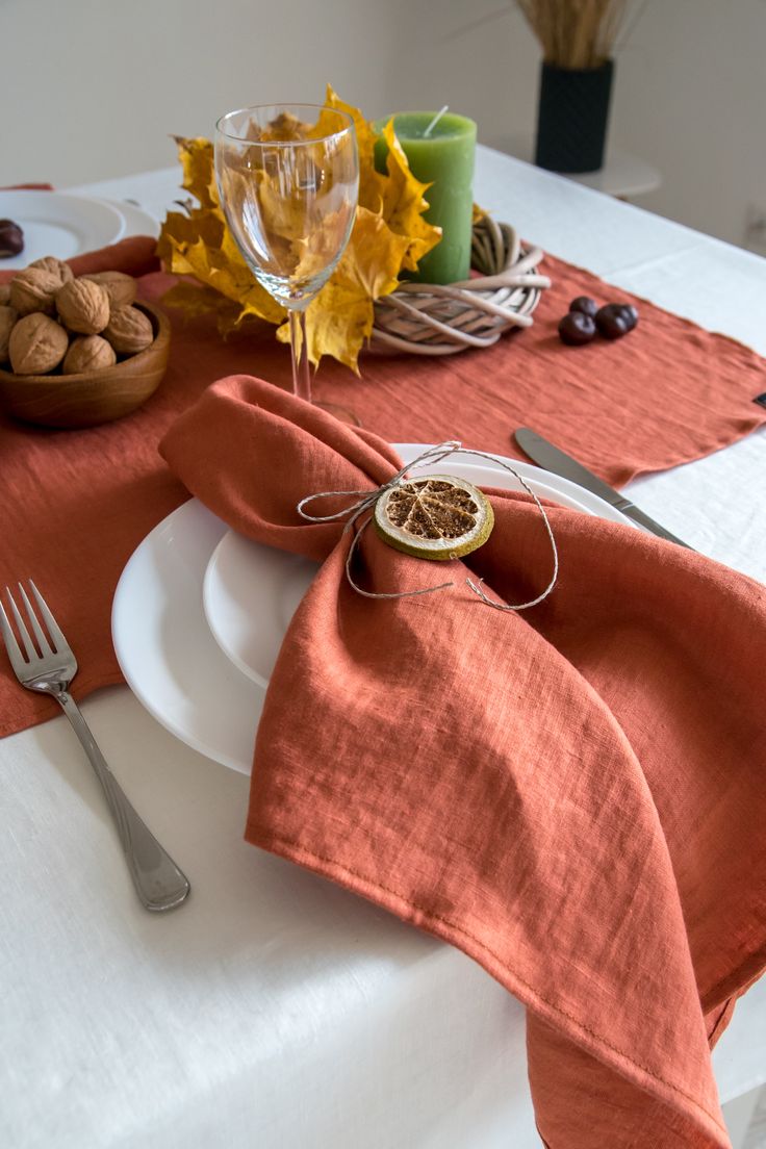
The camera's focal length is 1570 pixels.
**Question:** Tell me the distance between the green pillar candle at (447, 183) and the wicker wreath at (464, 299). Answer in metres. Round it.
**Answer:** 0.08m.

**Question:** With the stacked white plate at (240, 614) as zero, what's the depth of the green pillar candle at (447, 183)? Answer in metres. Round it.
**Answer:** 0.28m.

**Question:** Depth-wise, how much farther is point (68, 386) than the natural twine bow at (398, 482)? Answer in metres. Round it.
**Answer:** 0.14m.

